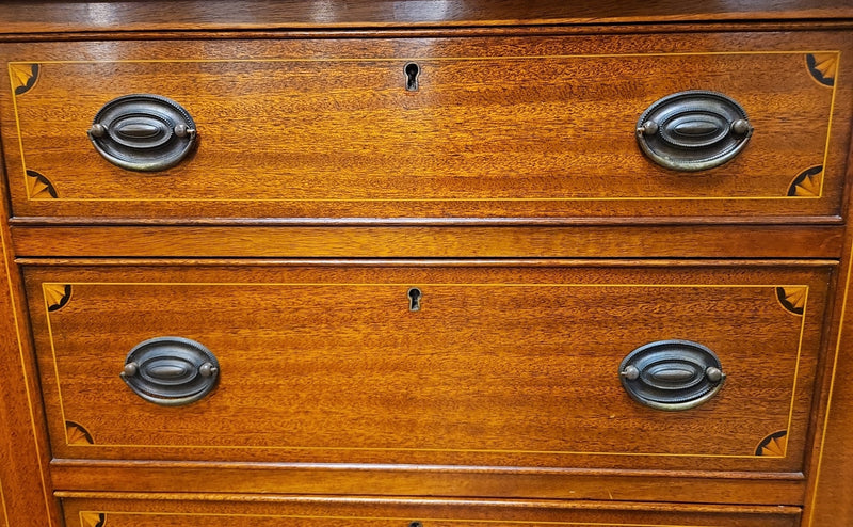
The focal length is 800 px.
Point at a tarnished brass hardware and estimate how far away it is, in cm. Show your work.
Pixel: (693, 130)
Edges: (637, 136), (752, 126)
Size in the image = sqrt((752 - 637)^2 + (136 - 126)^2) = 115 px
Actual size: about 8.7 cm
Depth = focal length * actual size / size in the image = 800 * 8.7 / 115 = 60.5 cm
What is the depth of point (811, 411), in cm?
65.2
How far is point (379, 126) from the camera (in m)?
0.62
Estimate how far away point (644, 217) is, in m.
0.63
